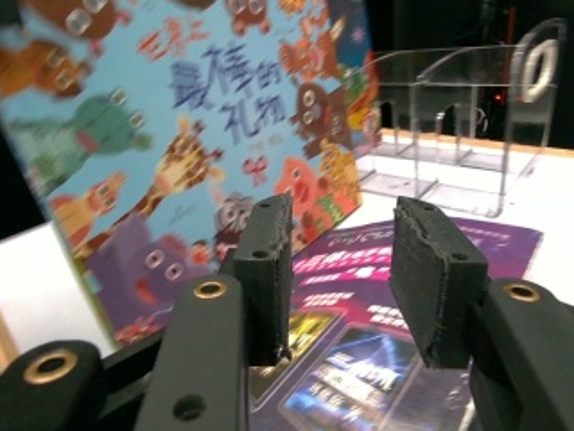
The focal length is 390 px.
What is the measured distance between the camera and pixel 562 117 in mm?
1557

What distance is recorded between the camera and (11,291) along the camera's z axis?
1.250 ft

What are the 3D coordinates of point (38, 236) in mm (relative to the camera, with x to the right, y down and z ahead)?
(-296, 25, 483)

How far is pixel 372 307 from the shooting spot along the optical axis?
0.207 meters

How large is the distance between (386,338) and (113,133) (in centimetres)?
18.8

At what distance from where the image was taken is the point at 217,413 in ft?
0.151

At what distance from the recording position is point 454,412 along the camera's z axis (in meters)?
0.147

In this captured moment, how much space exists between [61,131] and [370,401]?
0.204 metres

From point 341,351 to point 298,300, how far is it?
5.4 centimetres

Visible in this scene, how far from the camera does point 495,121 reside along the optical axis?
1869 millimetres

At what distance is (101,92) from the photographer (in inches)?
8.80

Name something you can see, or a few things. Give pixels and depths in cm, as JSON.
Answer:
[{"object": "magazine", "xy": [356, 293], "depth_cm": 22.2}, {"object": "organizer", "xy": [461, 126], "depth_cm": 43.9}]

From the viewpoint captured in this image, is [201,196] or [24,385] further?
[201,196]

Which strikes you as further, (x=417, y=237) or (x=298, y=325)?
(x=298, y=325)

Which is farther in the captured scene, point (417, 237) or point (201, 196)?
point (201, 196)

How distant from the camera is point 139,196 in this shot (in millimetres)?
246

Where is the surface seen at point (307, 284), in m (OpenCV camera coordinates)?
(0.014, 0.044, 0.249)

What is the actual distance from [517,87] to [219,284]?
0.308 meters
